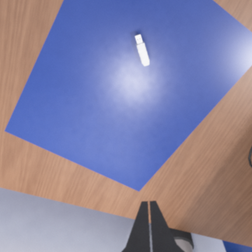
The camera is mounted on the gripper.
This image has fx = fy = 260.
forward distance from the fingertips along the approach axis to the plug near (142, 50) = 0.290m
